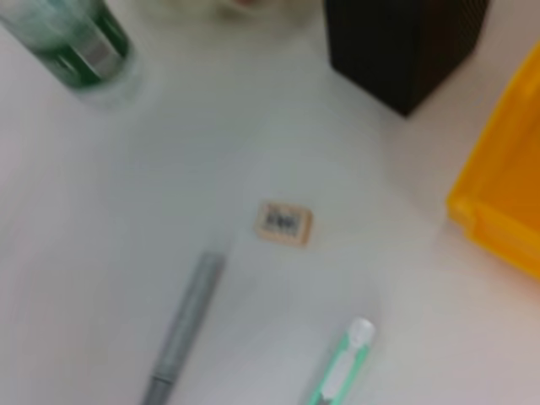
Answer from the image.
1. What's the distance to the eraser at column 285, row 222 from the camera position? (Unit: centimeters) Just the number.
31.9
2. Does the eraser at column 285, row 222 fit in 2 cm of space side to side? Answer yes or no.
No.
